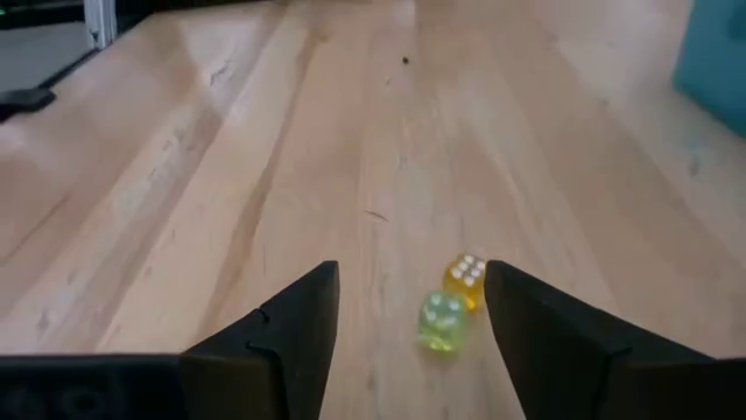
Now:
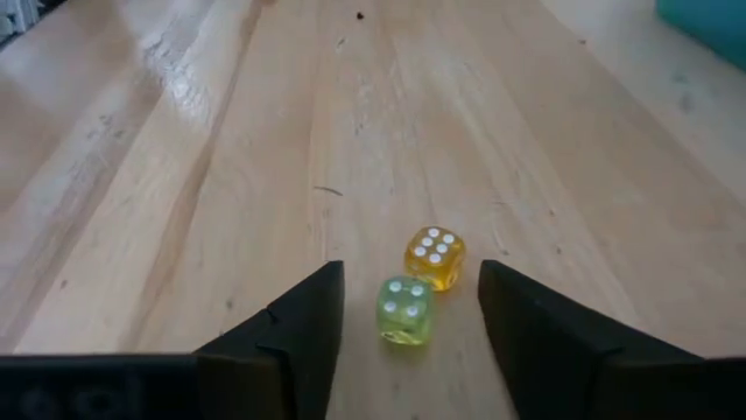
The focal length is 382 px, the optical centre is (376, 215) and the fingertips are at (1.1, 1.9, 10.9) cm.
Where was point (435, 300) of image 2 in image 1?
[466, 316]
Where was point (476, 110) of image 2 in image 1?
[506, 155]
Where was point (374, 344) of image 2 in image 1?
[413, 349]
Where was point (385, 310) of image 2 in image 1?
[425, 321]
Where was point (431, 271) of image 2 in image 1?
[466, 290]
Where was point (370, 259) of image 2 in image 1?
[412, 277]
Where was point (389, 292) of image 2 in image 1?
[429, 305]
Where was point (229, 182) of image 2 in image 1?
[288, 199]
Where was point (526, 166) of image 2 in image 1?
[550, 211]
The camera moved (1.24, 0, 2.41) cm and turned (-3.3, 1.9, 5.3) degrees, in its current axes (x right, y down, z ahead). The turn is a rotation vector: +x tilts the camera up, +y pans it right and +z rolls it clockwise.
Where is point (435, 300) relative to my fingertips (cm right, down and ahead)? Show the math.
In image 1: (466, 316)
Lens distortion: small
With the camera's turn undone = (466, 316) rotated by (3.3, -1.9, -5.3) degrees = (459, 284)
Parallax in x = 459 - 435 = 24 px
Pixels from centre = 459 - 376 = 83 px
Depth = (focal length * move right - pixels from centre * move ahead) / parallax = (382 * 1.24 - 83 * 2.41) / 24 = (473.68 - 200.03) / 24 = 273.65 / 24 = 11.4 cm
Right of the camera = (x - centre x) * depth / focal length = (435 - 376) * 11.4 / 382 = 1.8 cm
Down from the camera = (y - centre y) * depth / focal length = (300 - 215) * 11.4 / 382 = 2.5 cm
Offset = (right, down, depth) - fingertips = (1.8, 2.5, 11.4) - (1.1, 1.9, 10.9) = (0.7, 0.6, 0.5) cm
Would the fingertips close on that exact spot? yes
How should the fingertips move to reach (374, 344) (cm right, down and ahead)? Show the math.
In image 1: (413, 349)
Lens distortion: small
With the camera's turn undone = (413, 349) rotated by (3.3, -1.9, -5.3) degrees = (411, 321)
Parallax in x = 411 - 374 = 37 px
Pixels from centre = 411 - 376 = 35 px
Depth = (focal length * move right - pixels from centre * move ahead) / parallax = (382 * 1.24 - 35 * 2.41) / 37 = (473.68 - 84.35) / 37 = 389.33 / 37 = 10.5 cm
Right of the camera = (x - centre x) * depth / focal length = (374 - 376) * 10.5 / 382 = -0.1 cm
Down from the camera = (y - centre y) * depth / focal length = (344 - 215) * 10.5 / 382 = 3.5 cm
Offset = (right, down, depth) - fingertips = (-0.1, 3.5, 10.5) - (1.1, 1.9, 10.9) = (-1.2, 1.6, -0.4) cm
Would the fingertips close on that exact spot? maybe
